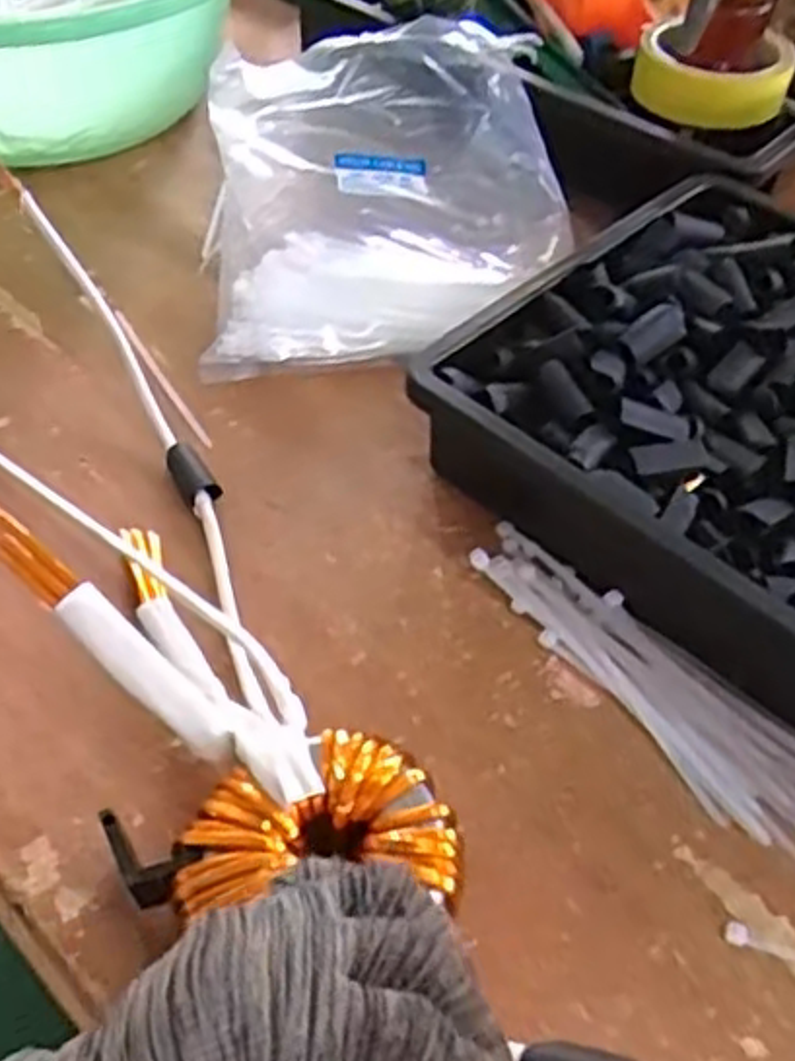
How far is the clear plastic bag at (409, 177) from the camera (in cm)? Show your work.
Endpoints: (207, 230), (572, 230)
True span ~ 20.4 cm
Span in pixels = 572 - 207 = 365 px
Focal length ~ 1090 px
Distance = focal length * true span / span in pixels = 1090 * 20.4 / 365 = 60.9 cm
